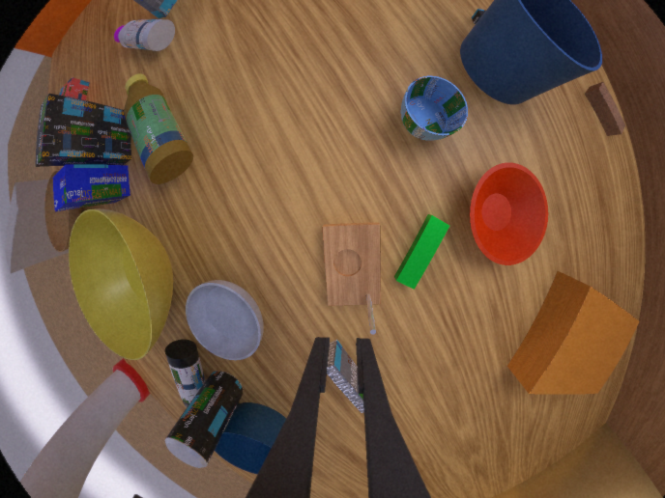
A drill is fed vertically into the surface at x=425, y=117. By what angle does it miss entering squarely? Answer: 0°
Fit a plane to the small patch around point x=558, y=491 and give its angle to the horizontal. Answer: 90°
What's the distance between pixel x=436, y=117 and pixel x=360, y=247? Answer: 15 centimeters
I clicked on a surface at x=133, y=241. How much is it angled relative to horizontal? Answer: 82°
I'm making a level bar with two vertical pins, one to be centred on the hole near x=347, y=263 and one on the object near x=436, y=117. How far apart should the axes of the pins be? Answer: 16 centimeters
